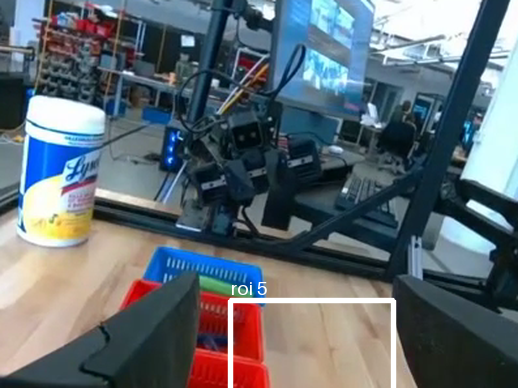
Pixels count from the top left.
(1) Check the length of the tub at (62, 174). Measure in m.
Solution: 0.207 metres
